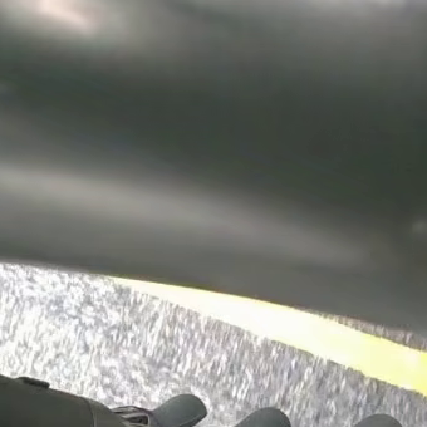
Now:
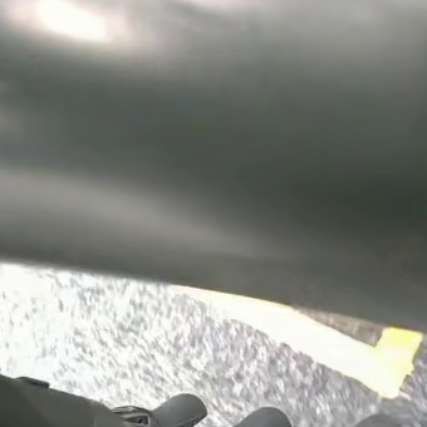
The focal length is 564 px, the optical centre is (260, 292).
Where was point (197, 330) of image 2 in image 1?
[235, 357]
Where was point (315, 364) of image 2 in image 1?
[368, 379]
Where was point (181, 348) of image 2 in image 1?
[219, 378]
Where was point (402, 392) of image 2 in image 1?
out of view
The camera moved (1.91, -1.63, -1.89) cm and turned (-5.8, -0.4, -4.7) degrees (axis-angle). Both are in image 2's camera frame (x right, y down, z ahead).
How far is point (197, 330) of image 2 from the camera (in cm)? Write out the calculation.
Match in image 1: (235, 357)
Lens distortion: small
Without the rotation = (235, 357) rotated by (5.8, 0.4, 4.7) degrees = (236, 298)
Parallax in x = 236 − 197 = 39 px
Pixels from centre = 236 − 260 = -24 px
Depth = (focal length × move right − pixels from centre × move ahead) ÷ parallax = (564 × 1.91 − (-24) × (-1.89)) ÷ 39 = (1077.24 − 45.36) ÷ 39 = 1031.88 ÷ 39 = 26.5 cm
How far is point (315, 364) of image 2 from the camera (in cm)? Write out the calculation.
Match in image 1: (368, 379)
Lens distortion: small
Without the rotation = (368, 379) rotated by (5.8, 0.4, 4.7) degrees = (366, 330)
Parallax in x = 366 − 315 = 51 px
Pixels from centre = 366 − 260 = 106 px
Depth = (focal length × move right − pixels from centre × move ahead) ÷ parallax = (564 × 1.91 − 106 × (-1.89)) ÷ 51 = (1077.24 − (-200.34)) ÷ 51 = 1277.58 ÷ 51 = 25.1 cm
